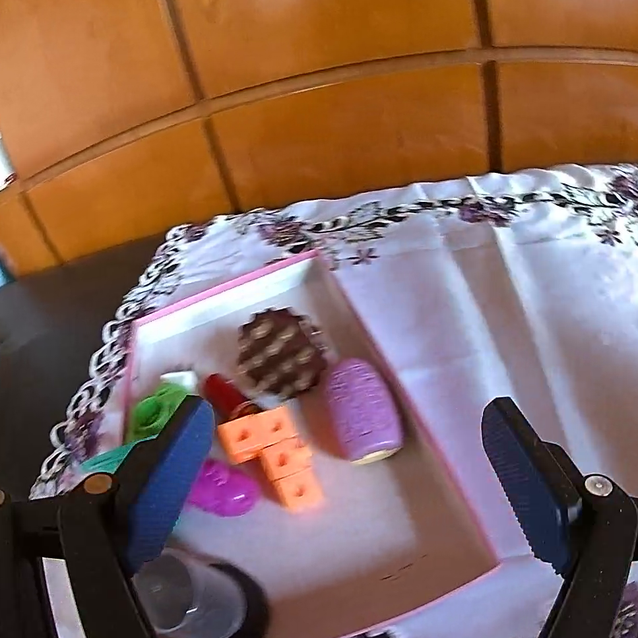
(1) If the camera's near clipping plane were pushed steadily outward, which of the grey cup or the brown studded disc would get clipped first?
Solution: The grey cup.
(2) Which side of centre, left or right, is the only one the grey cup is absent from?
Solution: Right.
